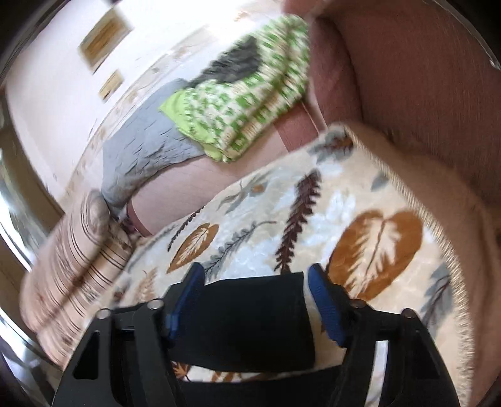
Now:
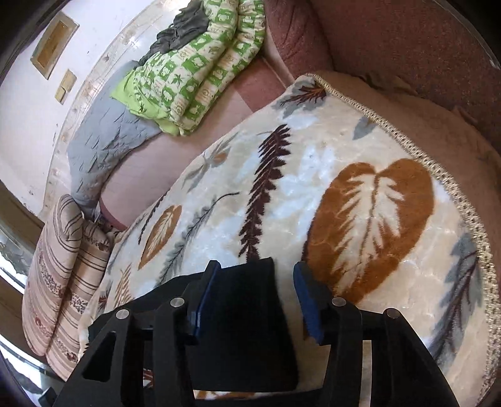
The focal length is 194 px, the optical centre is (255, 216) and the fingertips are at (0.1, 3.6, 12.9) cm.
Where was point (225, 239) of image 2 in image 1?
[264, 257]
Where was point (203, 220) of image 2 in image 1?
[243, 239]
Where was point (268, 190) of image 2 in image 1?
[301, 223]
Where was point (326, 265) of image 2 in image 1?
[341, 280]
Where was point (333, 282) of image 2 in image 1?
[346, 291]
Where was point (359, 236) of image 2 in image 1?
[366, 262]
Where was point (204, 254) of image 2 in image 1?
[245, 266]
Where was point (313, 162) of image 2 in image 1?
[338, 205]
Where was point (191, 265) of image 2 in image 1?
[233, 274]
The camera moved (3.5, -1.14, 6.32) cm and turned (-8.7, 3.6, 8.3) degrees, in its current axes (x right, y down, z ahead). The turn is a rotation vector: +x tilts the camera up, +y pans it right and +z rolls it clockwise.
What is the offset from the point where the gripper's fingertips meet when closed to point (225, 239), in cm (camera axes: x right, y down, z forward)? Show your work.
Match in image 1: (264, 257)
Lens distortion: small
Without the rotation = (264, 257) rotated by (8.7, -3.6, -8.3) degrees = (255, 226)
Disparity in x = 255 - 225 = 30 px
Pixels from centre = 255 - 255 = 0 px
Depth = (focal length × move right - pixels from centre × move ahead) / disparity = (194 × 3.5 - 0 × 6.32) / 30 = (679 - 0) / 30 = 679 / 30 = 22.6 cm
Right of the camera = (x - centre x) × depth / focal length = (225 - 255) × 22.6 / 194 = -3.5 cm
Down from the camera = (y - centre y) × depth / focal length = (239 - 216) × 22.6 / 194 = 2.7 cm
From the fingertips = (right, down, depth) - fingertips = (-3.5, 2.7, 22.6) - (0.1, 3.6, 12.9) = (-3.6, -0.9, 9.7) cm
Between the fingers? no
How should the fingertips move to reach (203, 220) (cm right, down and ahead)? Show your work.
Match in image 1: (243, 239)
Lens distortion: too large to triangulate
Depth ≈ 27.0 cm
Right of the camera ≈ -7.5 cm
Down from the camera ≈ 0.6 cm
From the fingertips = (right, down, depth) - fingertips = (-7.5, 0.6, 27.0) - (0.1, 3.6, 12.9) = (-7.6, -3.0, 14.1) cm
Between the fingers? no
